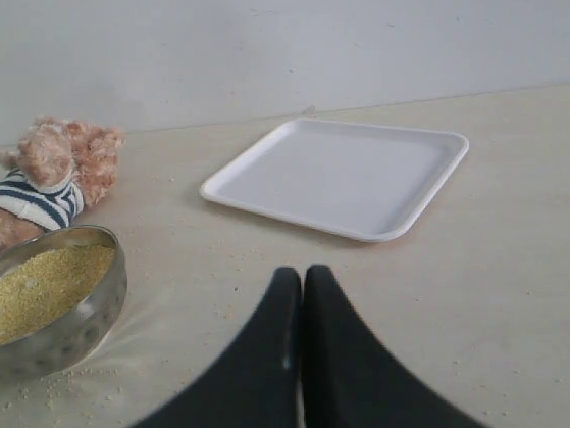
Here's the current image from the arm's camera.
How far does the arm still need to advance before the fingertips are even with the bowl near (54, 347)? 18.6 centimeters or so.
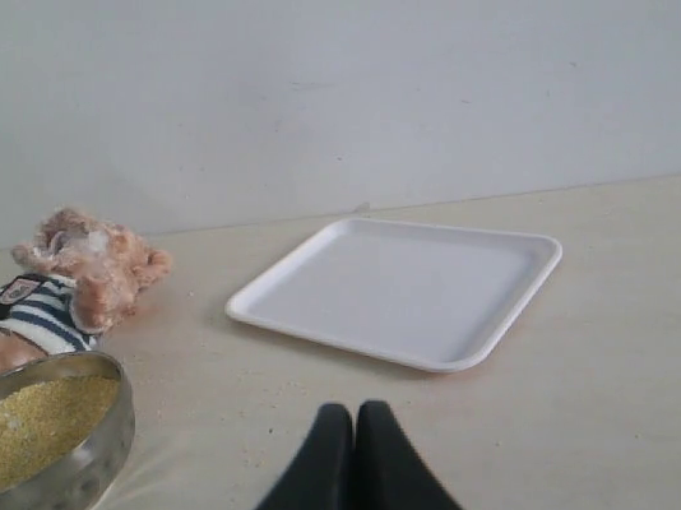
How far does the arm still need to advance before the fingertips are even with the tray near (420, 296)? 38.9 centimeters or so.
